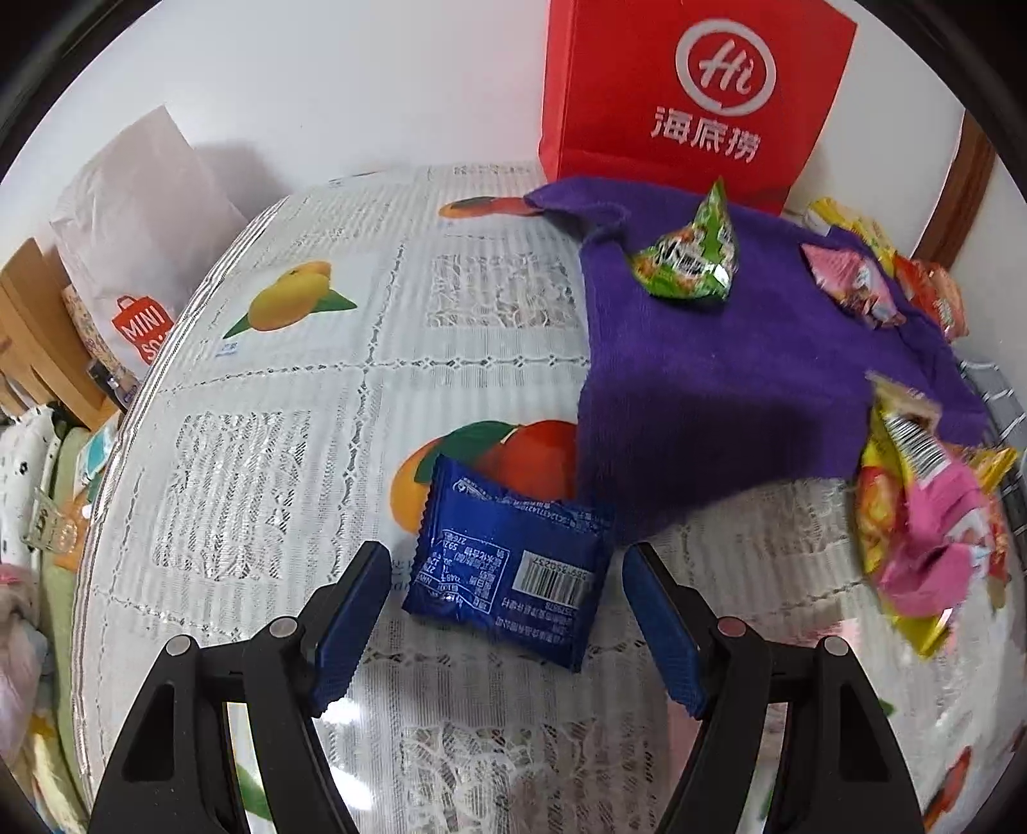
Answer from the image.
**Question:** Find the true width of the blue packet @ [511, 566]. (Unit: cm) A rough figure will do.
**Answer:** 6 cm

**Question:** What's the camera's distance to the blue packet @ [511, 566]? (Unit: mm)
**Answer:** 111 mm

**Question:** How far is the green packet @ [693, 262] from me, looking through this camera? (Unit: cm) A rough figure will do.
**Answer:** 17 cm

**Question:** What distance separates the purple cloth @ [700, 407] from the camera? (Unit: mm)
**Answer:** 117 mm

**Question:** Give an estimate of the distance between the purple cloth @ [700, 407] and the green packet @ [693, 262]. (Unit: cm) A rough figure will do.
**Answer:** 11 cm

